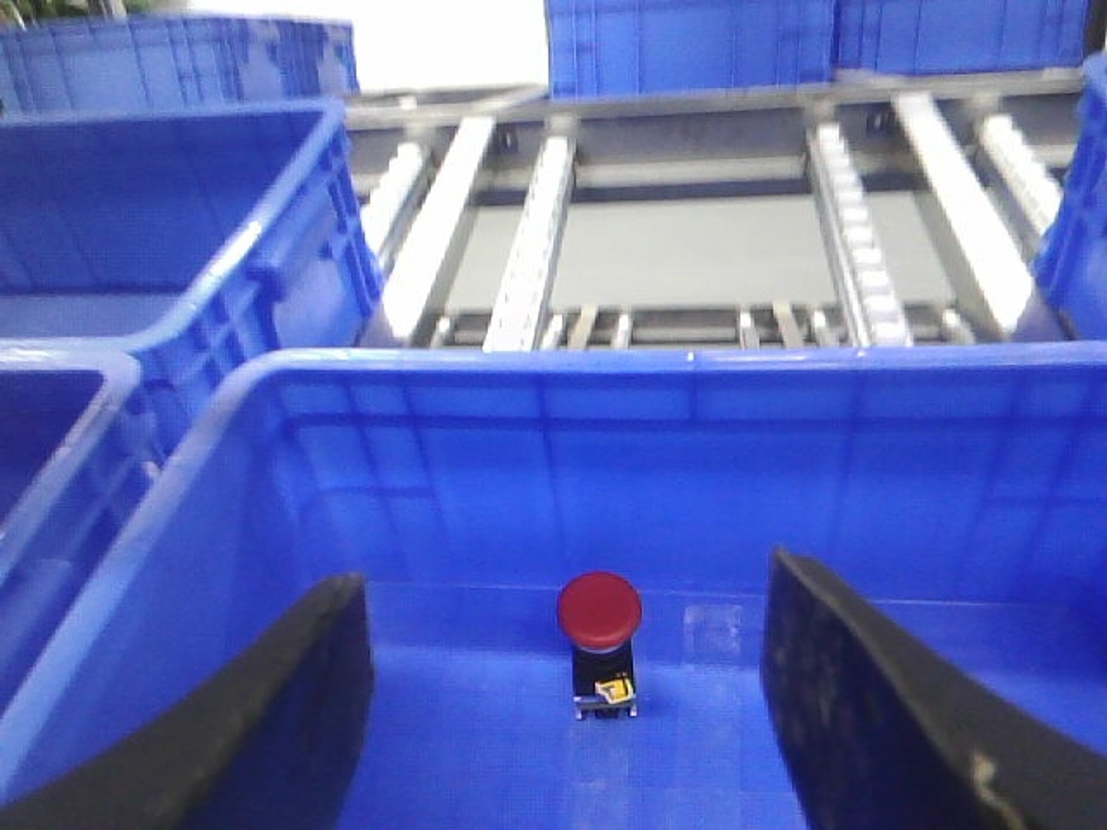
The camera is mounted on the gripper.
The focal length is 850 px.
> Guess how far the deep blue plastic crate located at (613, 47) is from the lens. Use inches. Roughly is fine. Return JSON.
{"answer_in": 52}
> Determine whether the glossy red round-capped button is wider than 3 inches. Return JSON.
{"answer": false}
